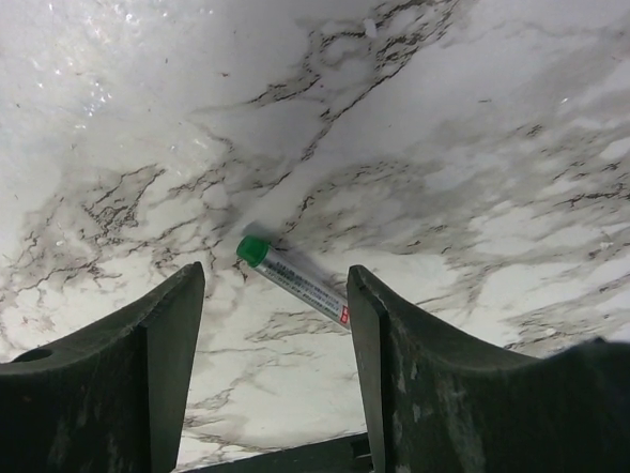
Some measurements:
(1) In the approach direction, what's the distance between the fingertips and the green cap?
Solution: Around 1.0 centimeters.
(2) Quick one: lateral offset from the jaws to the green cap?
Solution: Left by 0.8 centimeters.
